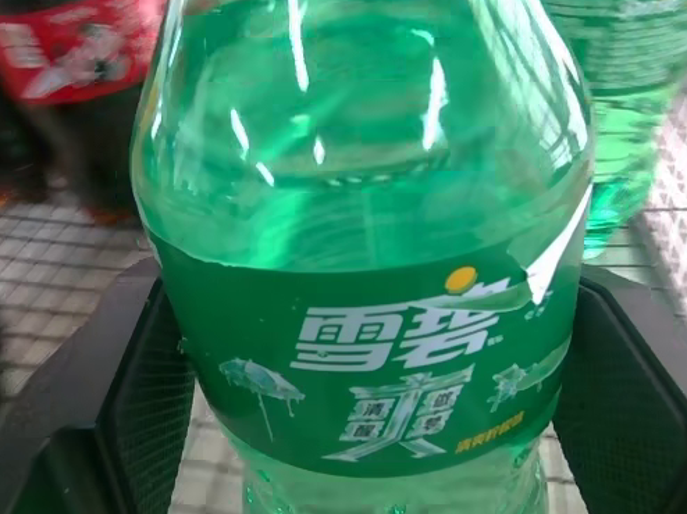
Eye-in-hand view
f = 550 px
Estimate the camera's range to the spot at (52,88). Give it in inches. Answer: 7.3
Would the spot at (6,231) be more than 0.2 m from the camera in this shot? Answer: yes
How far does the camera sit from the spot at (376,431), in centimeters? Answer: 6.6
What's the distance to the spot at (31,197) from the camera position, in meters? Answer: 0.264
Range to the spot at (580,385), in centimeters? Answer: 7.9
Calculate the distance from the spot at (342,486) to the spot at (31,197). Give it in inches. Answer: 10.0
